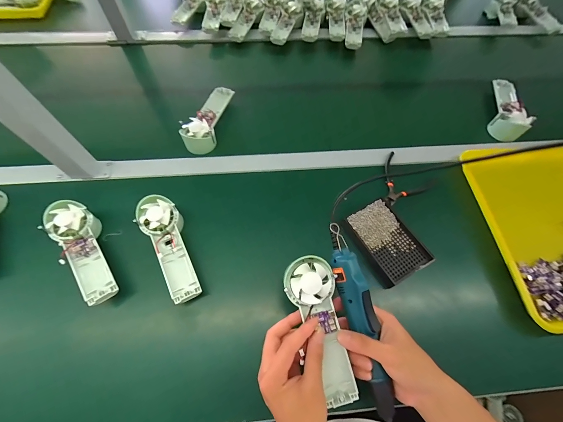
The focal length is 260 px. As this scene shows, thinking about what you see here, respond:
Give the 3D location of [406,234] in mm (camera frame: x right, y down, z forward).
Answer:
(217, 41, 448)

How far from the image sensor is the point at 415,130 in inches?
31.24

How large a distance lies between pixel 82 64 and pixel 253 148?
128.1 cm

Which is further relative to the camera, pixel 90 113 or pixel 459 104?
pixel 90 113

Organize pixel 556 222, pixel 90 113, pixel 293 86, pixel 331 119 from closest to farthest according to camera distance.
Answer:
pixel 556 222 < pixel 293 86 < pixel 331 119 < pixel 90 113

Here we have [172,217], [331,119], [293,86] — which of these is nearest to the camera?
[172,217]

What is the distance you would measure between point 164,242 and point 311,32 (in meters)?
0.63

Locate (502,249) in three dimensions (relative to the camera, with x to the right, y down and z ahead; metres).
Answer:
(0.374, 0.065, 0.438)

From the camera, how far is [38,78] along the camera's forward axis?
55.49 inches

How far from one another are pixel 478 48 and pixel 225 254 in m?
1.04

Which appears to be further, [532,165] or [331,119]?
[331,119]

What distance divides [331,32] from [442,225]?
56.1 cm

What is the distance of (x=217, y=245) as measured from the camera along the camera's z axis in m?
0.71

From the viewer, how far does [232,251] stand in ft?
2.37

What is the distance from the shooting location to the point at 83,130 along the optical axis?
5.891 feet

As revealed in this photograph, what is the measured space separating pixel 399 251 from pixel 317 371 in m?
0.24

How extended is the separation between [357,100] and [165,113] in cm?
66.6

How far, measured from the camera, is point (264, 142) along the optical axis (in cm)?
95.3

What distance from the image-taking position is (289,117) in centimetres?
91.2

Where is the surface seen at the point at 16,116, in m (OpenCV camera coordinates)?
(-0.369, -0.132, 0.362)

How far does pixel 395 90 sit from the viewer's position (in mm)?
814

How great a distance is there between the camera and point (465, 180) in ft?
1.71
